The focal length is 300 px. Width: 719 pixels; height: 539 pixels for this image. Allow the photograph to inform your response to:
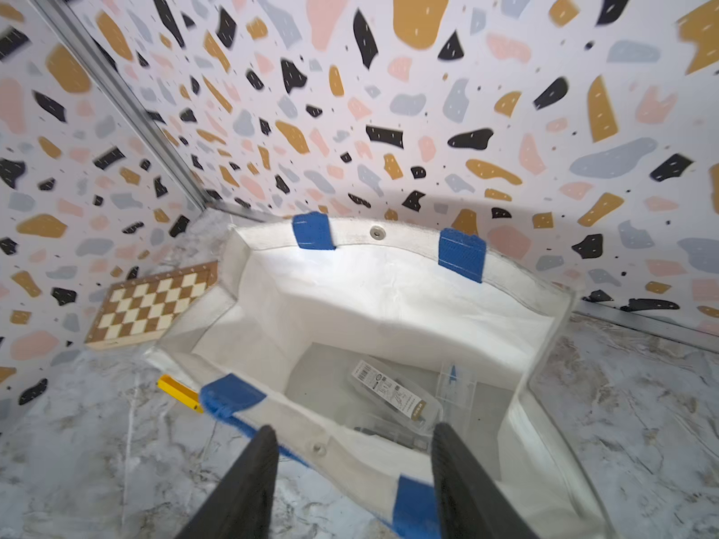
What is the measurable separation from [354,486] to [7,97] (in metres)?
0.706

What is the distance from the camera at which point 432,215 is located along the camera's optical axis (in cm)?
46.6

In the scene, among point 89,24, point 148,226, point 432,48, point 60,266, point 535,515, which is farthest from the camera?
point 148,226

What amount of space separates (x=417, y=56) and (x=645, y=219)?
292 millimetres

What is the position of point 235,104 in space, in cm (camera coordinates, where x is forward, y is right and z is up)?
(47.4, -19.7, 24.3)

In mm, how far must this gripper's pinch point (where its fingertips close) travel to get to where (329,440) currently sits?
116

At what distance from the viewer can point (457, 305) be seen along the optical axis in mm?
289

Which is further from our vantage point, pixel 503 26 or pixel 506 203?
pixel 506 203

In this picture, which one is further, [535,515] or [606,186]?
[606,186]

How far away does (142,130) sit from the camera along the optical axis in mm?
605

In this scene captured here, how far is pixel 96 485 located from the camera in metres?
0.422

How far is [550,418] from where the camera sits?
163mm

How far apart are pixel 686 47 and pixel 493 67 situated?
13.2cm

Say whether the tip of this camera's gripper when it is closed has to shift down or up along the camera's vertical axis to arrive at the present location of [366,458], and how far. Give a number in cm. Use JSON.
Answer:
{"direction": "down", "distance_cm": 6.2}

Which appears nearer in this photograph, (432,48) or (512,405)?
(512,405)

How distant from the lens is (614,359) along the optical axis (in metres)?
0.382

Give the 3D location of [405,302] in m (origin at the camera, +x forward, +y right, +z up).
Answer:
(0.342, 0.051, -0.035)

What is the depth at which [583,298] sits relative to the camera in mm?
449

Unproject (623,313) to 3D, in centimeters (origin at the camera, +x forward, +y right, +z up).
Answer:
(42.1, 36.2, -5.6)

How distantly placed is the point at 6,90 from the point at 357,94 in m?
0.545

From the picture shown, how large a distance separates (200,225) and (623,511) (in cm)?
80.6

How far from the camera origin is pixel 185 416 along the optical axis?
451 mm

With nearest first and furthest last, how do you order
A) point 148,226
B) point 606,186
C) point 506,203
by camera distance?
point 606,186 → point 506,203 → point 148,226

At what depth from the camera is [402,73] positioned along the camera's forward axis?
12.90 inches

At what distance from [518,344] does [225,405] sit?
0.808 ft

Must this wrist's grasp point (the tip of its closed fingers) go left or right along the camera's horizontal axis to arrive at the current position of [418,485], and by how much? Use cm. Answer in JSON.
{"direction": "right", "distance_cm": 3.5}

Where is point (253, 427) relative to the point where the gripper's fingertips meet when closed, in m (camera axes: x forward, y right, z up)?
(0.100, -0.068, -0.045)
